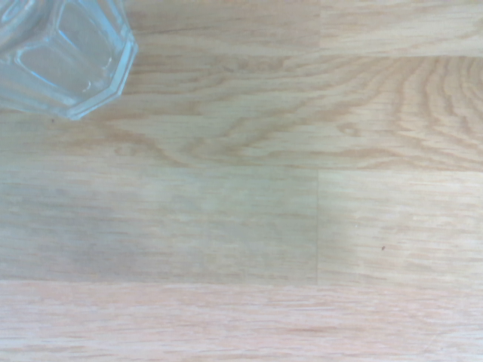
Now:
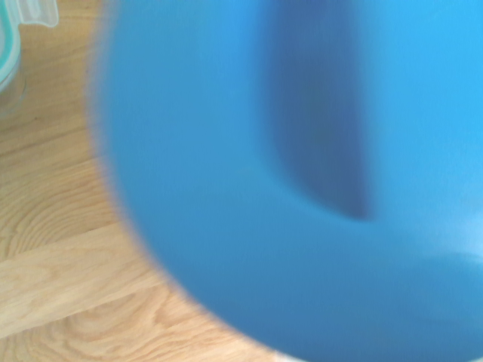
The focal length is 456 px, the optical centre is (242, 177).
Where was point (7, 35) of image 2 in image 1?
out of view
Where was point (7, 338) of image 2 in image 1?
[434, 60]
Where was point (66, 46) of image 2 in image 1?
out of view
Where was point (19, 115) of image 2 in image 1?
out of view
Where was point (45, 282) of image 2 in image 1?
out of view
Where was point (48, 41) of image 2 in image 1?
out of view
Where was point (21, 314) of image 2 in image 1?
[460, 33]
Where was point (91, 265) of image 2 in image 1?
out of view
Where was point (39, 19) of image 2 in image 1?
out of view
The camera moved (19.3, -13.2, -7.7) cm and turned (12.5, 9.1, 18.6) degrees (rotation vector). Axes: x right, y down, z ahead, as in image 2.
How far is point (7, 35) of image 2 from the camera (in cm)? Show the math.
In image 1: out of view, so can't triangulate
Estimated depth ≈ 28.4 cm
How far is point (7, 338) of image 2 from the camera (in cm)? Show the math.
In image 1: (434, 60)
Lens distortion: small
With the camera's turn undone = (434, 60) rotated by (-12.5, -9.1, -18.6) degrees = (321, 125)
Shift in x = 321 - 7 = 314 px
Pixels from centre = 321 - 242 = 79 px
Depth = (focal length * move right - pixels from centre * move ahead) / shift = (456 * 19.3 - 79 * (-7.7)) / 314 = (8800.8 - (-608.3)) / 314 = 9409.1 / 314 = 30.0 cm
